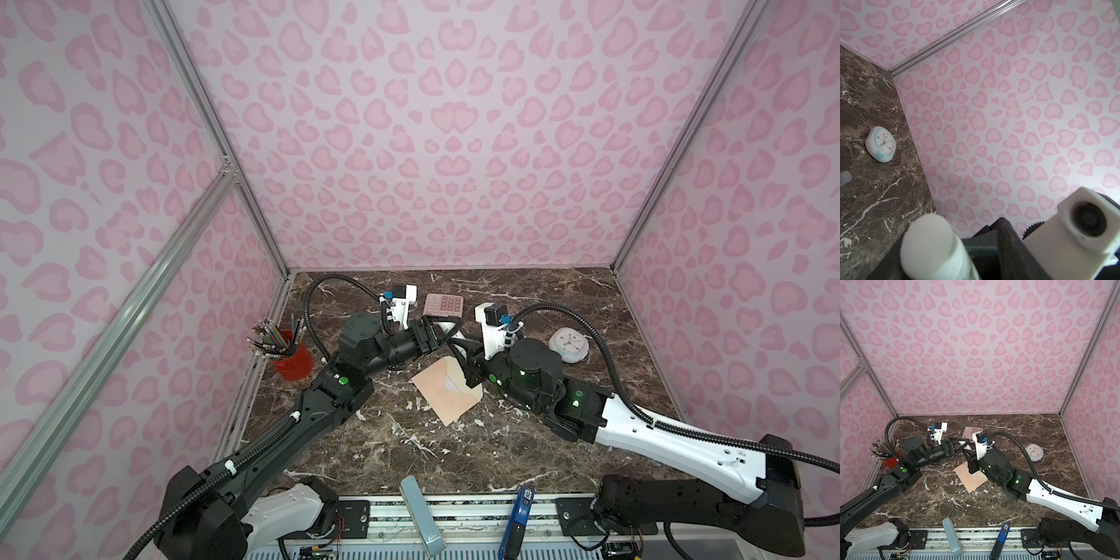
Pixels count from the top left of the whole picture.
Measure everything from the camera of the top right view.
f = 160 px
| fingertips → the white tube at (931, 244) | 3 centimeters |
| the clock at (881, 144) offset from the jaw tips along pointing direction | 36 centimeters |
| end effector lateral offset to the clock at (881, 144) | 22 centimeters to the left |
